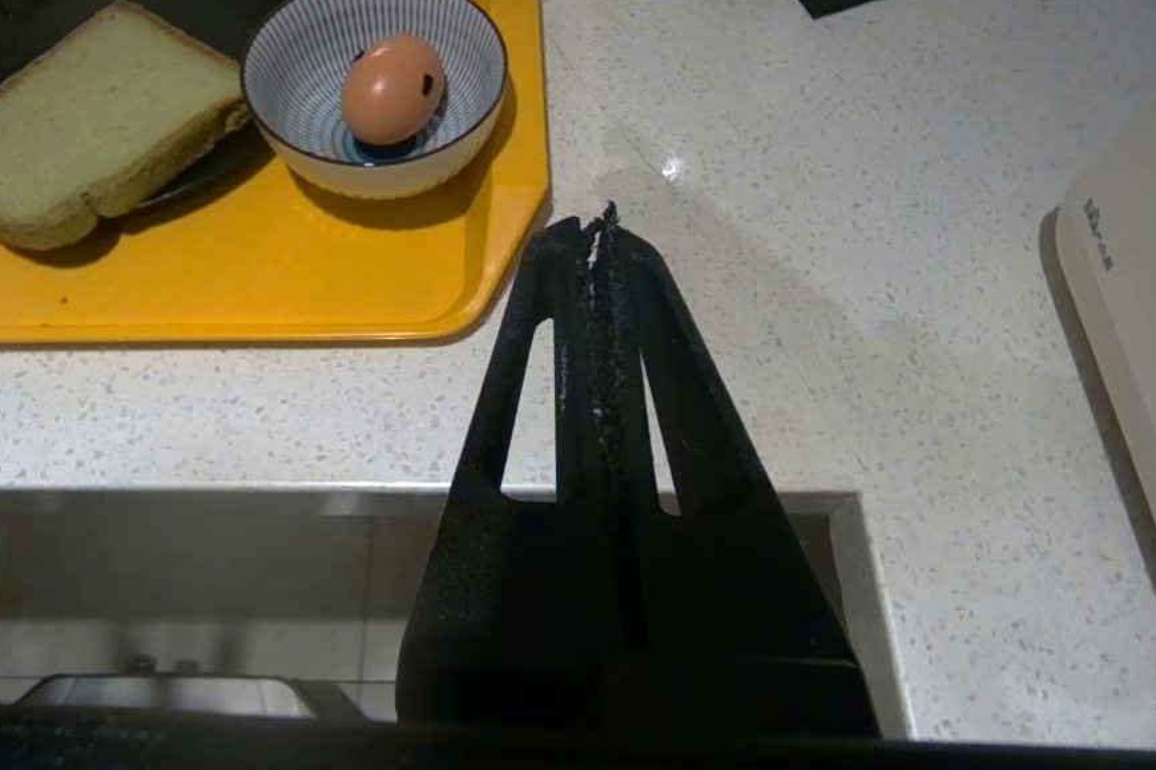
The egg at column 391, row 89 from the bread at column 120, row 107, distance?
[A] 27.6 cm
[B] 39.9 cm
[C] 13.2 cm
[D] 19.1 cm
C
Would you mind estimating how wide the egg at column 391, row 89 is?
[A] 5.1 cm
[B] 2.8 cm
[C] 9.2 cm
A
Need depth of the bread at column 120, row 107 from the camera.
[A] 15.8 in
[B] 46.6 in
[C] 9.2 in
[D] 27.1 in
A
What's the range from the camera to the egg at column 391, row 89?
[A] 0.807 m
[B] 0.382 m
B
